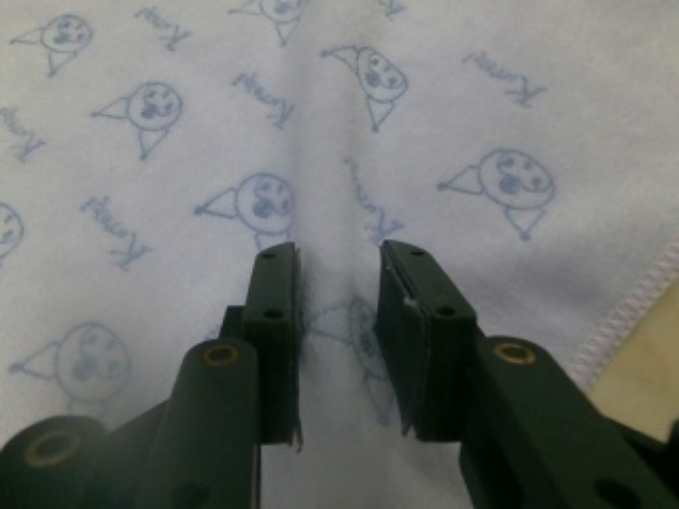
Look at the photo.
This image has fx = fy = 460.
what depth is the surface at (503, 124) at ~5.7 in
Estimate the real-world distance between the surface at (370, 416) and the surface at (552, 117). ~4.2 in
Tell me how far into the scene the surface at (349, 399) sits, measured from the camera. ~3.9 in
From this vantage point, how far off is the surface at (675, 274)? ~4.5 in
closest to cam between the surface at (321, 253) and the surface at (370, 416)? the surface at (370, 416)
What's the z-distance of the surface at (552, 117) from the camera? ~5.7 in
